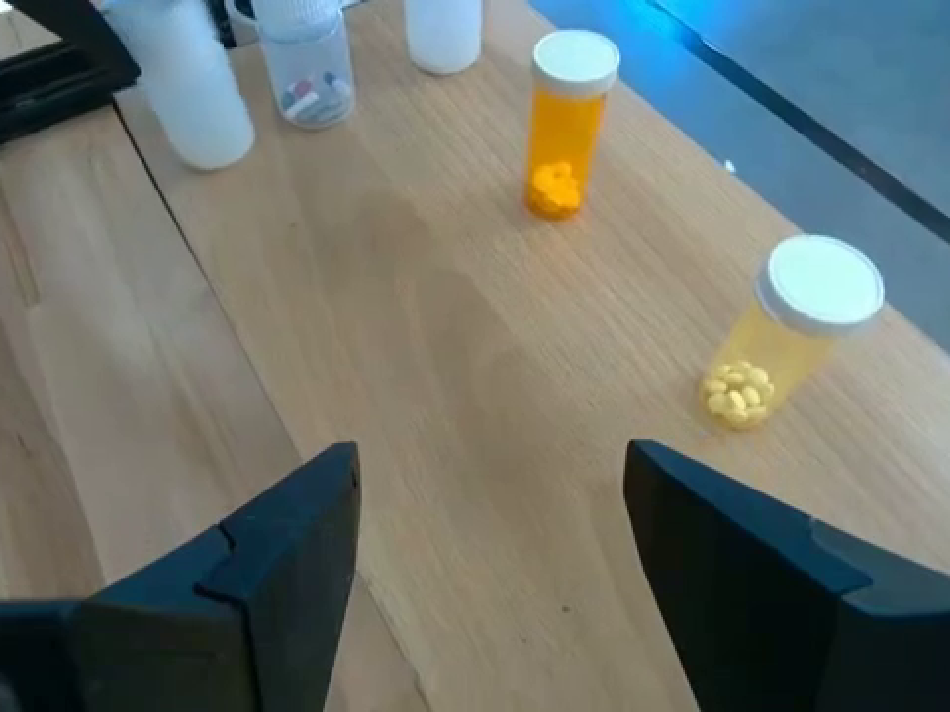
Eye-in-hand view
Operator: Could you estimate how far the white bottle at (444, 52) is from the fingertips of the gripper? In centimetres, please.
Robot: 22.8 centimetres.
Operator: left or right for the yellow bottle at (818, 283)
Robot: Right.
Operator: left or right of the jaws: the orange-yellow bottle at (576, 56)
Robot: Right.
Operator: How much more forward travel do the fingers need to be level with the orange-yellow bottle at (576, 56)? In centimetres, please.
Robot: 12.0 centimetres.
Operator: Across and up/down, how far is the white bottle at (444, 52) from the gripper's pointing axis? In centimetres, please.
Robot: Left: 1.0 centimetres, up: 8.3 centimetres.
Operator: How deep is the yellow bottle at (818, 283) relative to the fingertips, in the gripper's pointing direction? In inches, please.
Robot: 1.9 inches.
